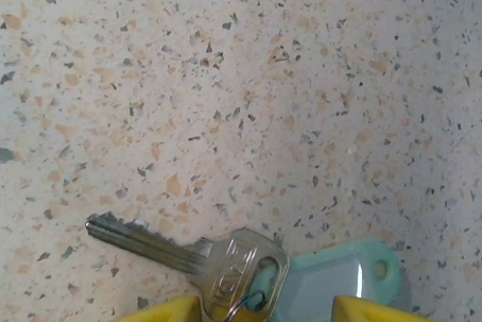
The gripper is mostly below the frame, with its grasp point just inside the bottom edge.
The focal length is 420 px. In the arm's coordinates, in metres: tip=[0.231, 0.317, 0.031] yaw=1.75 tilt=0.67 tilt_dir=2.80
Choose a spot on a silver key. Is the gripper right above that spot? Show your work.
Silver key: at (191, 253)
Going straight down, the gripper lands at: (242, 301)
Gap right in the image ≈ -0.013 m
Gap up in the image ≈ 0.013 m
Image right, in the arm's axes = (cos(yaw), sin(yaw)) = (cos(1.75), sin(1.75)) = (-0.178, 0.984)
Image up, in the arm's axes = (-sin(yaw), cos(yaw)) = (-0.984, -0.178)
Move = gap right × image right + gap up × image up = -0.013 × (-0.178, 0.984) + 0.013 × (-0.984, -0.178) = (-0.010, -0.015) m
New position = tip + move = (0.231, 0.317) + (-0.010, -0.015) = (0.221, 0.302) m
Length of the move = √((-0.010)² + (-0.015)²) = 0.018 m
Lined up (within 0.02 m)? 0.018 < 0.02, so yes
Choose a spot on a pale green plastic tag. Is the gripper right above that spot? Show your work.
Pale green plastic tag: at (340, 284)
Going straight down, the gripper lands at: (242, 301)
Gap right in the image ≈ 0.031 m
Gap up in the image ≈ 0.002 m
Image right, in the arm's axes = (cos(yaw), sin(yaw)) = (cos(1.75), sin(1.75)) = (-0.178, 0.984)
Image up, in the arm's axes = (-sin(yaw), cos(yaw)) = (-0.984, -0.178)
Move = gap right × image right + gap up × image up = 0.031 × (-0.178, 0.984) + 0.002 × (-0.984, -0.178) = (-0.007, 0.030) m
New position = tip + move = (0.231, 0.317) + (-0.007, 0.030) = (0.224, 0.347) m
Length of the move = √((-0.007)² + 0.030²) = 0.031 m
Lined up (within 0.02 m)? 0.031 ≥ 0.02, so no
